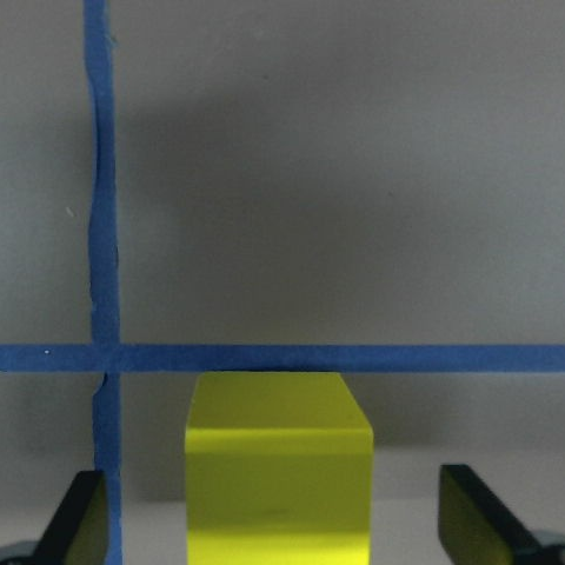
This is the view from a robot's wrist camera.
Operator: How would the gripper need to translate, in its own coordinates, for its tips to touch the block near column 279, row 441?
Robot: 0.001 m right, 0.019 m up, 0.018 m back.
